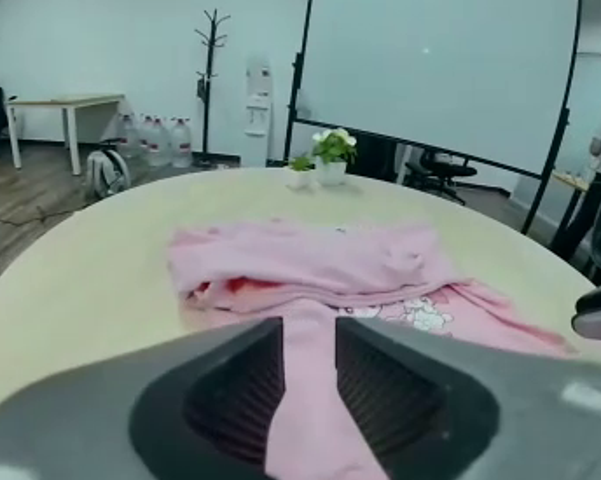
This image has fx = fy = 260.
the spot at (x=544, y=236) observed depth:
244 cm
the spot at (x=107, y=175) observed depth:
170 cm
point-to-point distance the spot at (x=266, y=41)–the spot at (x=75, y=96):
221 cm
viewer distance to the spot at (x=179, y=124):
259 cm
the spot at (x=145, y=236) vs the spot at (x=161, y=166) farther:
The spot at (x=161, y=166)
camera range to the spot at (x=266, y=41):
232 cm
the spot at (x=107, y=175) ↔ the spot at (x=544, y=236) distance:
438 cm
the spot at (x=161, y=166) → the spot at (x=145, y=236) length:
273 cm
